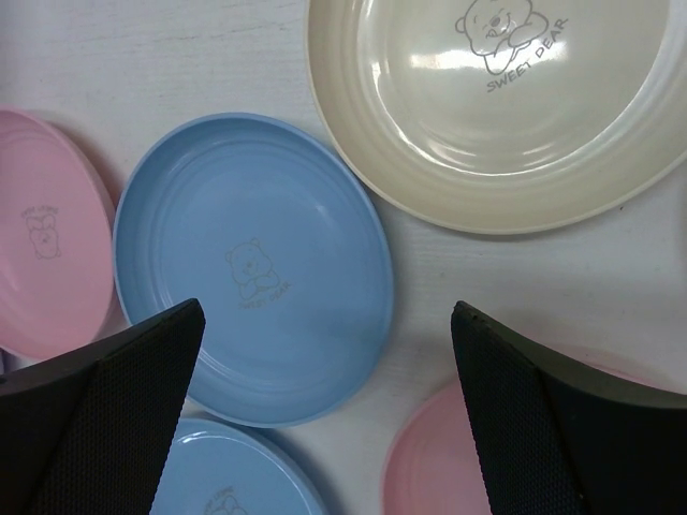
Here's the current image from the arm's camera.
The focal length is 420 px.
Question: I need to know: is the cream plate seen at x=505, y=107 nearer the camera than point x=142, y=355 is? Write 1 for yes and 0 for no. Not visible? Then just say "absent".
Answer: 0

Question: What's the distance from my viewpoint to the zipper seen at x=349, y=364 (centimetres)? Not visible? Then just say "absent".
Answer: absent

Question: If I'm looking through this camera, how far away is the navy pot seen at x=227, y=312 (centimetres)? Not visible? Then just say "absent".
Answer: absent

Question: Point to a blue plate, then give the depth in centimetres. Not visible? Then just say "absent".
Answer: x=252, y=267, 28.1 centimeters

